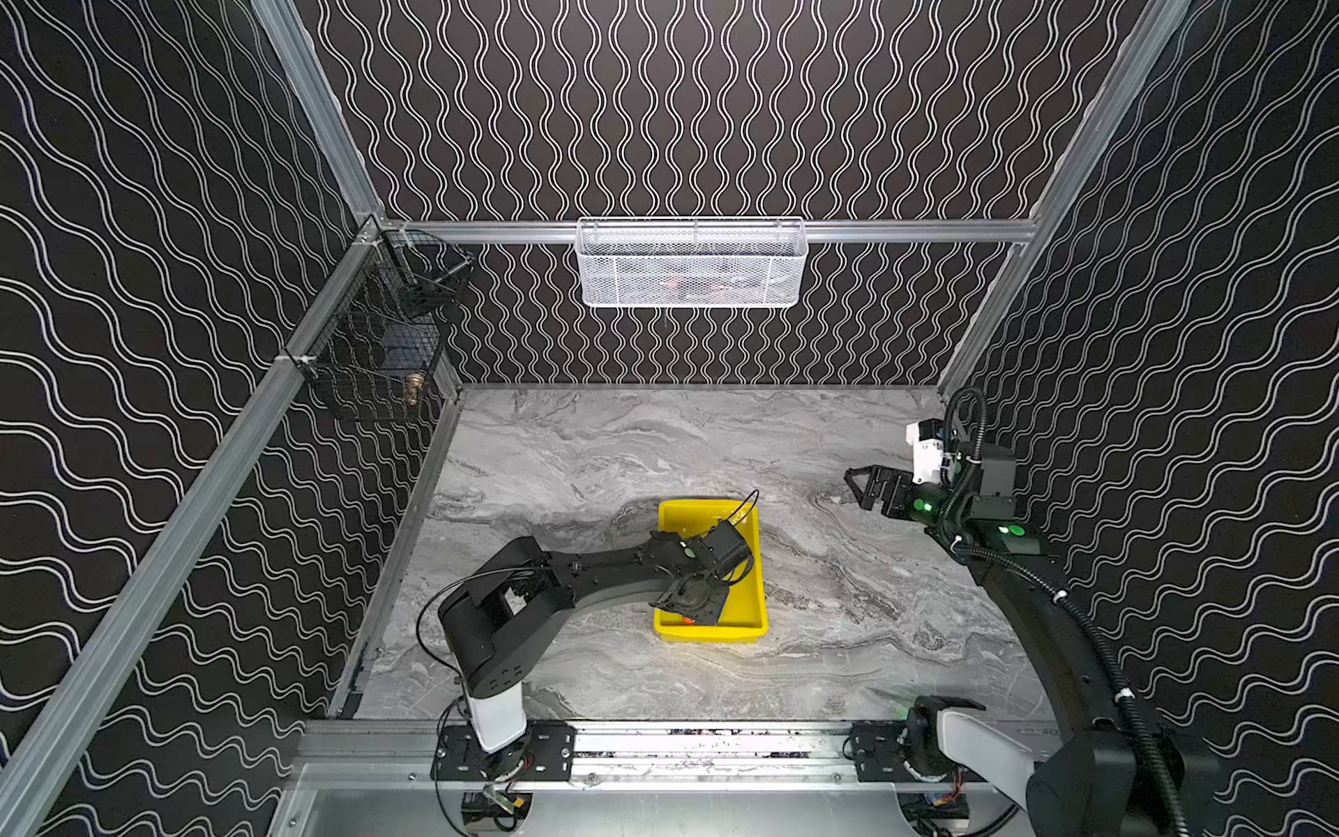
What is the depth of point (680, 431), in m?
1.152
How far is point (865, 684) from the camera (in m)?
0.821
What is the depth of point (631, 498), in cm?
104.0
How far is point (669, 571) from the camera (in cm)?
60.4
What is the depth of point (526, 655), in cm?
47.1
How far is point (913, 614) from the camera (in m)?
0.895
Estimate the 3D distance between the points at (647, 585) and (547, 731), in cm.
36.5
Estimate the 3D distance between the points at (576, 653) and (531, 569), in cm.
41.7
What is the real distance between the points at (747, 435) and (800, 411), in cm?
14.8
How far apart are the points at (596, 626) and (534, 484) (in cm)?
32.6
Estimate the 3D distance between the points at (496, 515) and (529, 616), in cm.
59.1
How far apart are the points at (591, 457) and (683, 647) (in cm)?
43.6
